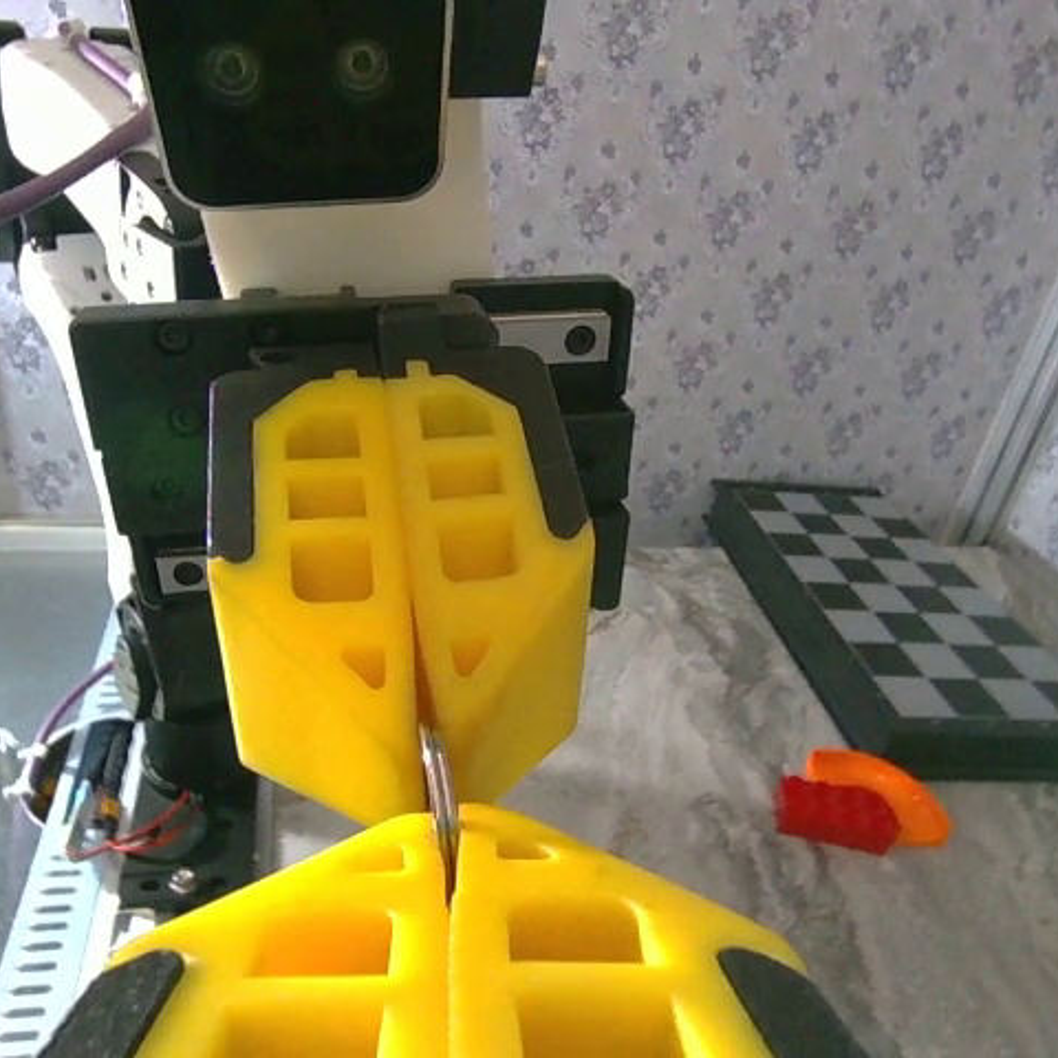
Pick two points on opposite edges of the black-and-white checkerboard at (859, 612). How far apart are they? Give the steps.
Physical span ≈ 37.1 cm
Opposite edges: (718, 480), (1041, 781)
Span in the image = √((1041 - 718)² + (781 - 480)²) = 442 px
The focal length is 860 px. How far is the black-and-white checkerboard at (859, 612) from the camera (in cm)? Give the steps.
Depth = focal length × physical span / span in the image = 860 × 37.1 / 442 = 72.2 cm
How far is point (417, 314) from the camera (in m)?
0.150
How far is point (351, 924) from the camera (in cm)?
7.2
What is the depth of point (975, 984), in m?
0.451
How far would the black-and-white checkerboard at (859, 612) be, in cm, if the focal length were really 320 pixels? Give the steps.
Depth = focal length × physical span / span in the image = 320 × 37.1 / 442 = 26.9 cm
